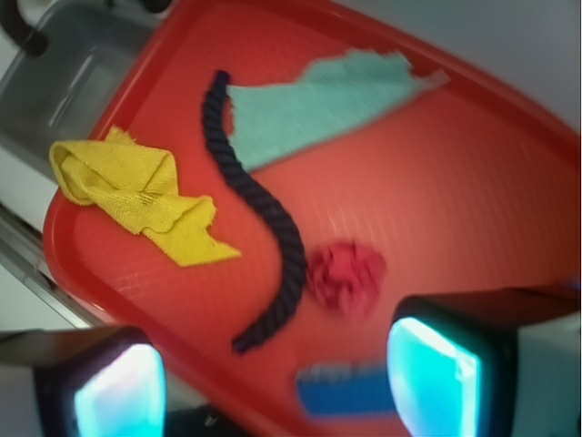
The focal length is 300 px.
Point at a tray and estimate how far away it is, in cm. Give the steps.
Location: (459, 184)
Edges: (212, 401), (433, 48)
Span in the image = sqrt((433 - 212)^2 + (401 - 48)^2) = 416 px
True span ≈ 30.8 cm
Distance = focal length * true span / span in the image = 300 * 30.8 / 416 = 22.2 cm
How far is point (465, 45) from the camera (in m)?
0.229
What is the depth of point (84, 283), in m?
0.229
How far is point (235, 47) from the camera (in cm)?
24.7
